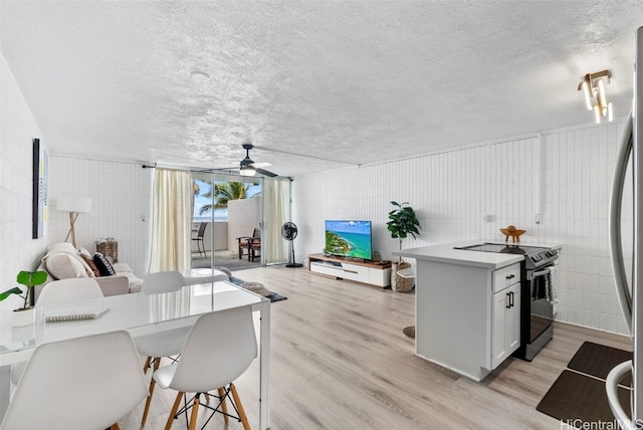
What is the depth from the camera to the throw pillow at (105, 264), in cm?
393.8
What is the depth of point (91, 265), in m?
3.89
